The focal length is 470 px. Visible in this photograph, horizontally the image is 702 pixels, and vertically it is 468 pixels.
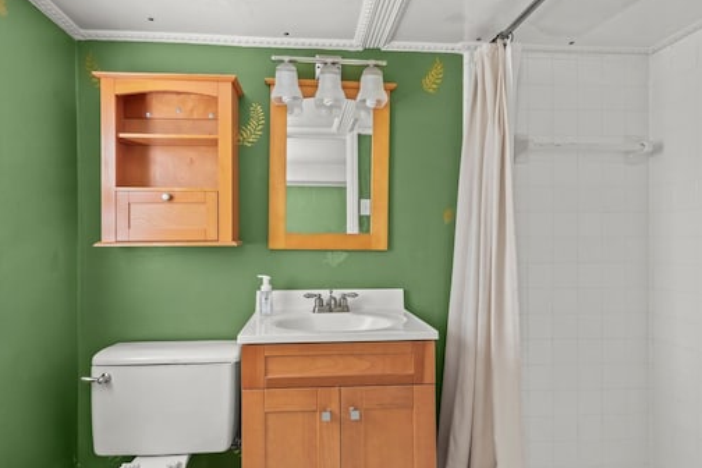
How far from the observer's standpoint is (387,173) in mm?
2219

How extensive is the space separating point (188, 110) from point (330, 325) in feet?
3.79

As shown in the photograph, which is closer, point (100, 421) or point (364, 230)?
point (100, 421)

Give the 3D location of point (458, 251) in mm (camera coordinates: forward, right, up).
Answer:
(2116, 480, -77)

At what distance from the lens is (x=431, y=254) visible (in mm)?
2267

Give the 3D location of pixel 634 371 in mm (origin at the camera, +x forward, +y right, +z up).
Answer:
(2341, 1373, -666)

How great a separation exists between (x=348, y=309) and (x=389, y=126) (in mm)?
883

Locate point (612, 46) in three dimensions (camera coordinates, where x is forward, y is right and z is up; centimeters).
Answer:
(227, 123, 89)

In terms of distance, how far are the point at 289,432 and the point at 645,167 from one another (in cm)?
206

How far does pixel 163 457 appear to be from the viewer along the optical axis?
1767mm

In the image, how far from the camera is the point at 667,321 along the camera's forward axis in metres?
2.25

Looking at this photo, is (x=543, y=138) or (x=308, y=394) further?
(x=543, y=138)

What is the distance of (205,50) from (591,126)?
6.15ft

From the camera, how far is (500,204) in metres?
1.98

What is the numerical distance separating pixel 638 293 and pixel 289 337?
1.75 meters

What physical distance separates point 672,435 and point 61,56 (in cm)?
319

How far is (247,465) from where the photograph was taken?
1668 millimetres

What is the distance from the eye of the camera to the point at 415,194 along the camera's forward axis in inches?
89.0

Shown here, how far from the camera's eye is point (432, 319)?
2270 millimetres

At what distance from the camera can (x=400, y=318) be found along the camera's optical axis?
2.06m

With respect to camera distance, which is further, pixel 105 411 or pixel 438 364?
pixel 438 364
